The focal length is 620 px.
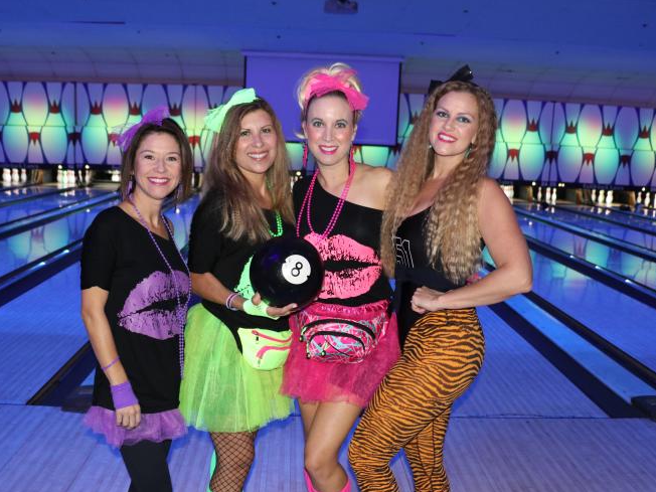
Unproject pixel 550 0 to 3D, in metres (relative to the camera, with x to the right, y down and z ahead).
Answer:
(2.49, -2.75, 6.98)

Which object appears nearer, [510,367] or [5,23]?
[510,367]

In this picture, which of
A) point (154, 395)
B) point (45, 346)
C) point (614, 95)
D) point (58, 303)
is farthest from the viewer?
point (614, 95)

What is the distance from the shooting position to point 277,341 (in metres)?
1.53

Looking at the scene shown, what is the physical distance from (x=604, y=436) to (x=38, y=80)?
12.5m

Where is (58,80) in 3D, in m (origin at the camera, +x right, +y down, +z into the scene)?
(-5.25, -3.22, 12.11)

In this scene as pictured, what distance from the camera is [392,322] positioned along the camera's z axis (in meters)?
1.61

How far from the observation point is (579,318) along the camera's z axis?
4.00m

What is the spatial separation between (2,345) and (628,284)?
14.7 feet

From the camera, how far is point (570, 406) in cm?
263

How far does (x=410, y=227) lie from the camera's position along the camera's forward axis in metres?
1.50

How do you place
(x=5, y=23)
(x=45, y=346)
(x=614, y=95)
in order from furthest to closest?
(x=614, y=95) > (x=5, y=23) > (x=45, y=346)

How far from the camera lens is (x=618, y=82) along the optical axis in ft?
37.8

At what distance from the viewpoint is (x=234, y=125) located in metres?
1.56

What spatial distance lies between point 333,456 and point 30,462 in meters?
1.11

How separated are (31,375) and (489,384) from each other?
2028mm

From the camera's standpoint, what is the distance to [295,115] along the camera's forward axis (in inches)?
424

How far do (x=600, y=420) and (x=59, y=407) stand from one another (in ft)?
6.93

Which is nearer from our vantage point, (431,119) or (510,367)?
(431,119)

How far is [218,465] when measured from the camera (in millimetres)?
1578

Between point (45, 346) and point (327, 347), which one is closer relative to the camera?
point (327, 347)

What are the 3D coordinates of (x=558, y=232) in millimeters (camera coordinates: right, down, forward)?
(2928, -166, 7909)

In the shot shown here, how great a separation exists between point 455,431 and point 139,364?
140cm
